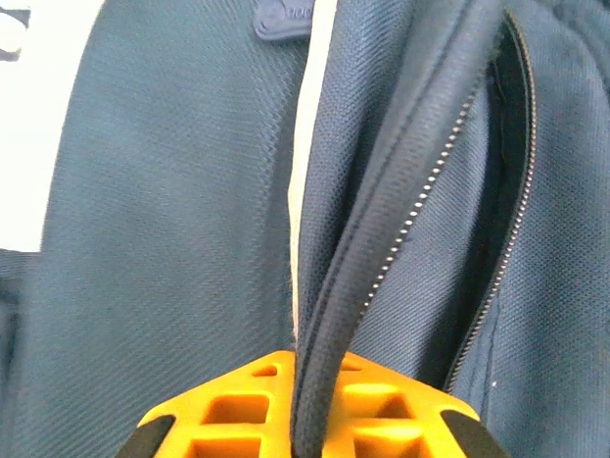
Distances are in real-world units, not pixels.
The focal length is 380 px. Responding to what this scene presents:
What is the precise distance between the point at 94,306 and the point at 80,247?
0.068 ft

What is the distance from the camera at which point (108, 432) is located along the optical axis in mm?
123

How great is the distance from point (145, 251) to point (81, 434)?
0.06 metres

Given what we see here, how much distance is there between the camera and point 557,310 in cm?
11.2

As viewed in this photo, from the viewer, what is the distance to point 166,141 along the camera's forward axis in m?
0.13

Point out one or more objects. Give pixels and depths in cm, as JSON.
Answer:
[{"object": "open zipper", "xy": [500, 219], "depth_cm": 11.4}, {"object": "unzipped pocket", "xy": [329, 318], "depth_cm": 5.7}]

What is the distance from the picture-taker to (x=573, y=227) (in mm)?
113

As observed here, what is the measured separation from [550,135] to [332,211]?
0.09 m

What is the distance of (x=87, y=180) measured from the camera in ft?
0.43

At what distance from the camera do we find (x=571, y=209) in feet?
0.37

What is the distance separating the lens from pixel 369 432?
59 millimetres

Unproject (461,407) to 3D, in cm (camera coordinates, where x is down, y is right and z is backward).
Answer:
(3.0, 2.6, -6.4)

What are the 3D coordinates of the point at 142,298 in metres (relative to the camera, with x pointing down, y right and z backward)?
(0.023, -0.054, -0.126)

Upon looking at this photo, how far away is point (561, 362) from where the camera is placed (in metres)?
0.11

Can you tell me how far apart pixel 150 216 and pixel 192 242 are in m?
0.02
